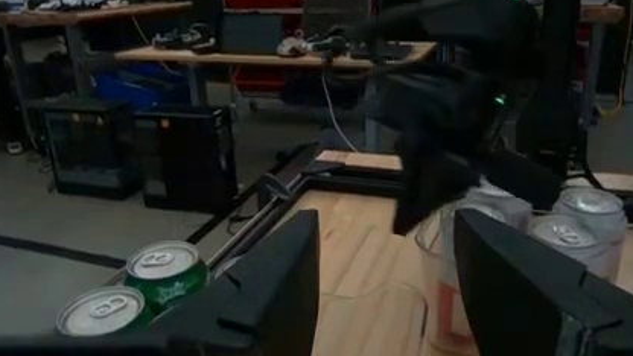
The depth of pixel column 162, row 58 is 303 centimetres.
Of pixel column 35, row 136 and pixel column 498, row 305, the one farther from the camera is pixel column 35, row 136.
Pixel column 119, row 145 lies at roughly 295 centimetres from the camera.
The estimated depth of pixel column 528, row 349 from the camera is 7 centimetres.
The Euclidean distance from pixel column 222, row 151 to pixel column 162, row 58 measures 81 centimetres.
